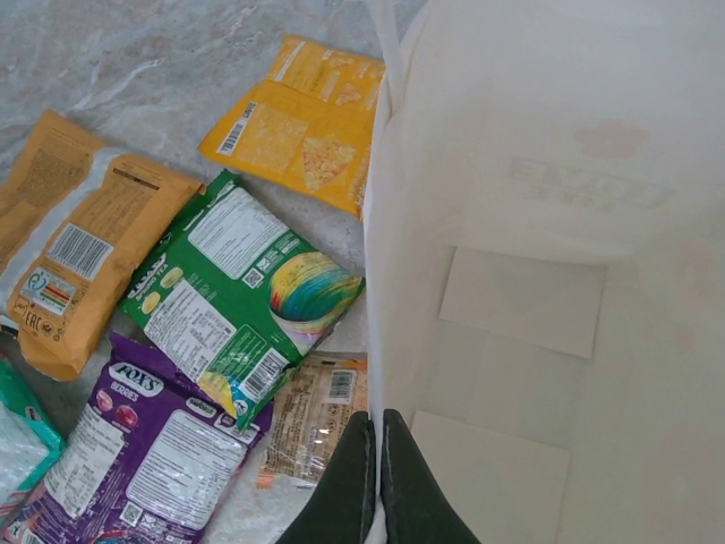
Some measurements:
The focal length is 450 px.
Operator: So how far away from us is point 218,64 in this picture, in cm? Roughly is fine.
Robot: Depth: 39 cm.
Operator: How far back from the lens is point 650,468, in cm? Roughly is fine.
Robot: The depth is 29 cm.
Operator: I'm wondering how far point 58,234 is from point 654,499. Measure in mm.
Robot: 455 mm or so.
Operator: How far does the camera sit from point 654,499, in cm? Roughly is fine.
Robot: 28 cm.
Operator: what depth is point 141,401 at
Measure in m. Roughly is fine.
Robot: That's 0.31 m.
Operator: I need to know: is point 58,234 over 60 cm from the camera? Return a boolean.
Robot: False
